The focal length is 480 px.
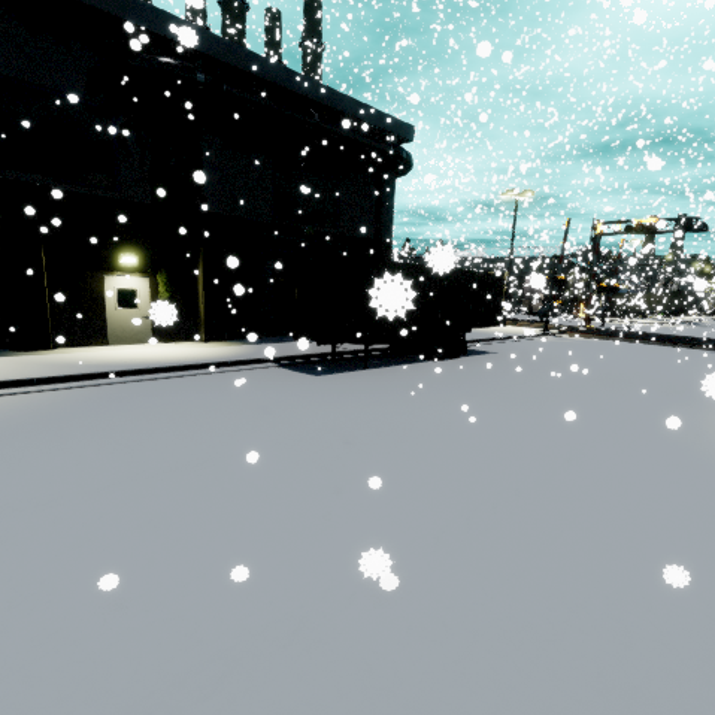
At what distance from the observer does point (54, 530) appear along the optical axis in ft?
17.0

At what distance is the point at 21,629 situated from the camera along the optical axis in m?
3.67

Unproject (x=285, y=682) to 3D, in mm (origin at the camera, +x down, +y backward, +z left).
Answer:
(2258, -3171, 489)

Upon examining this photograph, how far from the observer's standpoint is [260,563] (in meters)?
4.59

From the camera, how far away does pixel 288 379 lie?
45.4 ft

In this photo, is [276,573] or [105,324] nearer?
[276,573]

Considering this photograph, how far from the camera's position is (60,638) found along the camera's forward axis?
3569mm

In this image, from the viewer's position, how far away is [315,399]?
1160cm

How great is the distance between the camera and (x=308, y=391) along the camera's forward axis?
1236cm

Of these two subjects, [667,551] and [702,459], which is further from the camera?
[702,459]

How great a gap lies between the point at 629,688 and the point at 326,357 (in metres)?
15.3

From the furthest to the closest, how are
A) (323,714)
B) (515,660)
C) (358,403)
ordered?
(358,403)
(515,660)
(323,714)

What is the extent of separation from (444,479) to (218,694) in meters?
4.36

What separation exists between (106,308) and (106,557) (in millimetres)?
14305

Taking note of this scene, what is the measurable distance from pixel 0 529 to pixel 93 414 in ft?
15.6

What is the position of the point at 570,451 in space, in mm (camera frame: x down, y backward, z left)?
(1723, -8270, -3854)

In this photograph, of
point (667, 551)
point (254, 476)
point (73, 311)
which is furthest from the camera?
point (73, 311)

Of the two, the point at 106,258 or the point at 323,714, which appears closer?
the point at 323,714

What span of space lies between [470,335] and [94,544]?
25.1 m

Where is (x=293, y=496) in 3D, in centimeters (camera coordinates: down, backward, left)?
(182, -612, 82)

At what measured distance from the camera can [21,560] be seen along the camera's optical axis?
181 inches

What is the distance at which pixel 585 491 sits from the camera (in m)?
6.50

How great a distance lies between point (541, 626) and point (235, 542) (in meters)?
3.08
